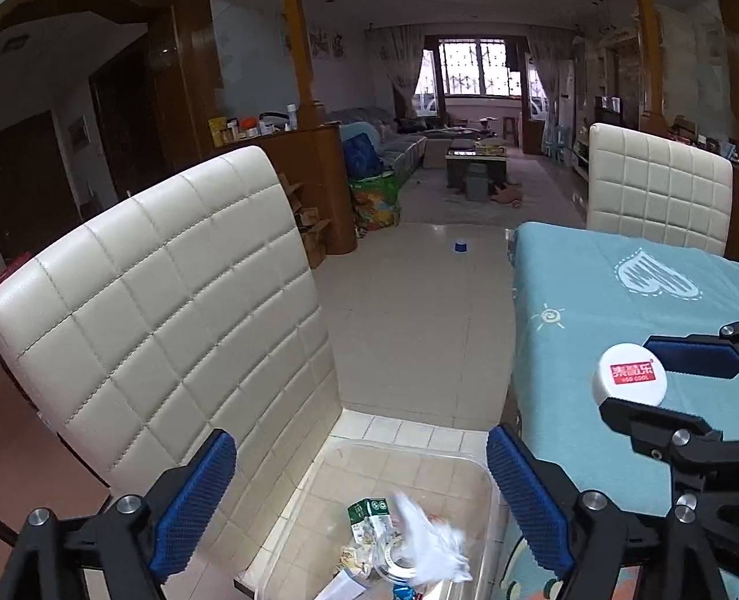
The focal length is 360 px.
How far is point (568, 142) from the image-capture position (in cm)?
429.8

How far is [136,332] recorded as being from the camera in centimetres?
27.9

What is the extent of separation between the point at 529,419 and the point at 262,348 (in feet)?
1.065

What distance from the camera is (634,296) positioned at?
1.234ft

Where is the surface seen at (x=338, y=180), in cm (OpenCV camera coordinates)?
(-19.0, -75.8, 216.1)

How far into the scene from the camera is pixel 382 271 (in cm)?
209.4

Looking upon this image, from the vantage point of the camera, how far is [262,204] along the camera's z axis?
0.424 meters

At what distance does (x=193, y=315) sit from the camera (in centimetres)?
34.2

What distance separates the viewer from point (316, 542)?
451 mm

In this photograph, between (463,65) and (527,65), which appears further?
(463,65)

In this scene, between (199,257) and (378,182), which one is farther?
(378,182)

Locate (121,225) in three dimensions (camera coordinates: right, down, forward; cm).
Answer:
(-23.5, -7.7, 27.7)

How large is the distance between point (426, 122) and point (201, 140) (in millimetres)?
4222

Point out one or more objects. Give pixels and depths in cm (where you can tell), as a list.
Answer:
- chair seat (408, 432): 62.0 cm
- clear bin (373, 566)

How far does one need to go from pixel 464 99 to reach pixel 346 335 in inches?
201.80

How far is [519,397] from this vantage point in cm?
33.3

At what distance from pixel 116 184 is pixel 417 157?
10.895 feet

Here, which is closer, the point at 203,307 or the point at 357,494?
the point at 203,307
